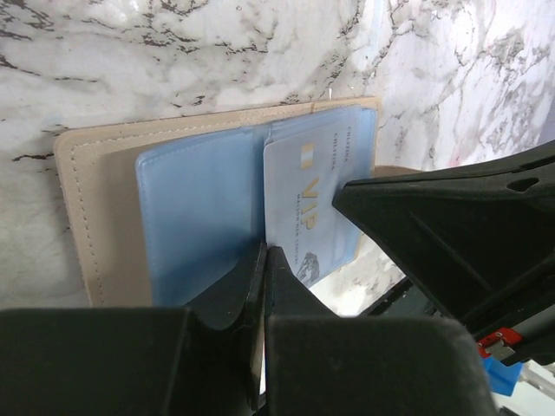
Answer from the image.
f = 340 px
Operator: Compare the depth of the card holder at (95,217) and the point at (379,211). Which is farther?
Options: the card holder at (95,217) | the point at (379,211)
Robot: the point at (379,211)
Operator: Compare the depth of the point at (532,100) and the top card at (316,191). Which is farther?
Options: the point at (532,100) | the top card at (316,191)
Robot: the point at (532,100)
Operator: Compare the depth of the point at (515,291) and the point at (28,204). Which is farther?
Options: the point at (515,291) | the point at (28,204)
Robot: the point at (515,291)
